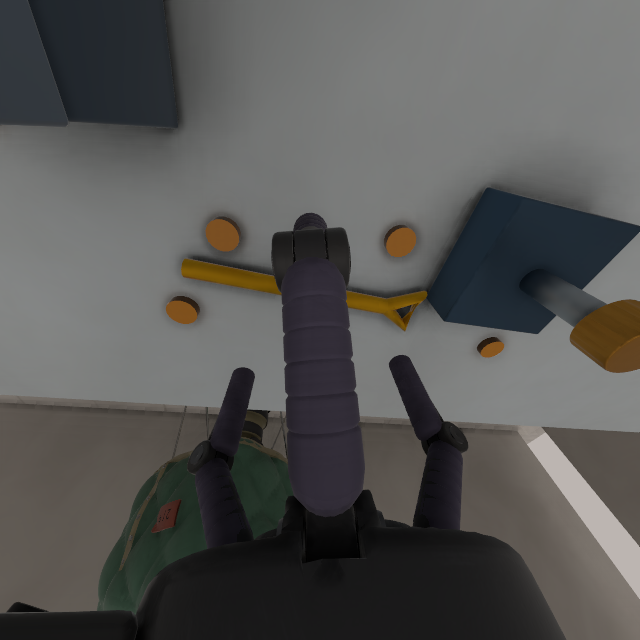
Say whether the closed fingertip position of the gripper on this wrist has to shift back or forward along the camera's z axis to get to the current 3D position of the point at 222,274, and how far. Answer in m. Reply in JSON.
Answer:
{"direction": "forward", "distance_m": 0.061}

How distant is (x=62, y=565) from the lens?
100.2 centimetres

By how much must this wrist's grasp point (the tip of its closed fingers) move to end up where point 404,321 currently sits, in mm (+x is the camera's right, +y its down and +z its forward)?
(87, -6, 108)

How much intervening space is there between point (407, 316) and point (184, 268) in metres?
0.206

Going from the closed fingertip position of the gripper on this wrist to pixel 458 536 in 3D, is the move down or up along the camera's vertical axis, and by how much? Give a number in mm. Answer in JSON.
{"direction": "down", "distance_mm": 26}

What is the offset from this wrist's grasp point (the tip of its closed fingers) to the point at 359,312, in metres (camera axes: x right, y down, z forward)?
(0.041, -0.015, 0.111)

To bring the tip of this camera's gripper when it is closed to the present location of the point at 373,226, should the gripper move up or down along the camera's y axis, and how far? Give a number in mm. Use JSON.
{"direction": "up", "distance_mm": 83}

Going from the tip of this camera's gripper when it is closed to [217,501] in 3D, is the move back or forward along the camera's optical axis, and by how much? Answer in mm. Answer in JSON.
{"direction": "back", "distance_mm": 46}

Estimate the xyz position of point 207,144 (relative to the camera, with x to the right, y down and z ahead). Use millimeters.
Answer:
(-73, -114, 153)

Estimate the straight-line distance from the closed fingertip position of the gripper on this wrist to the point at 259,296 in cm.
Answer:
11.3

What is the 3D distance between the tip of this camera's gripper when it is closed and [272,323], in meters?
0.124

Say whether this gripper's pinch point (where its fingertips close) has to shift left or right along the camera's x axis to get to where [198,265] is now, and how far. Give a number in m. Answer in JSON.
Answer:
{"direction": "left", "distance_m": 0.097}

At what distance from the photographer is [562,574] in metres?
1.320

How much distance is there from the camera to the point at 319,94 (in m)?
0.142

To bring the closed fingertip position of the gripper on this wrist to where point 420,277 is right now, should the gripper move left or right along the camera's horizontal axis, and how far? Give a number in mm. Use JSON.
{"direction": "right", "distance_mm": 95}

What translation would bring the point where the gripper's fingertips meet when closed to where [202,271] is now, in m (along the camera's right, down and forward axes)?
(-0.094, -0.047, 0.058)

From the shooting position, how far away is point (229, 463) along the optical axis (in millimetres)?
112

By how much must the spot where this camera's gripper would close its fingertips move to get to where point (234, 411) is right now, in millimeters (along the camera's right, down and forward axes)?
(-44, 40, -10)
